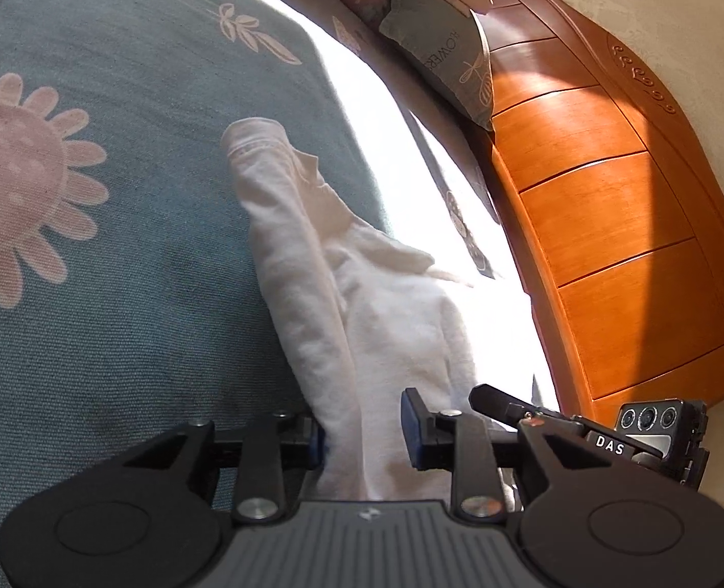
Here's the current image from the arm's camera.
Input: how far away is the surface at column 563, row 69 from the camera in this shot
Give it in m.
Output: It's about 0.905 metres away.
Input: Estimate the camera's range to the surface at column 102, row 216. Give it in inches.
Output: Looks like 6.0 inches.
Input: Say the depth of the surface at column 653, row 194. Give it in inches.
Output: It's about 28.7 inches away.
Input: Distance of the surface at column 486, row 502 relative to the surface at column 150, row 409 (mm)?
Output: Looks like 139 millimetres.
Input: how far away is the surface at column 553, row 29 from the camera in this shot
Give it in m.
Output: It's 0.950 metres away.
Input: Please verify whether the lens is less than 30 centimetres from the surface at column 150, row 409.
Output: yep
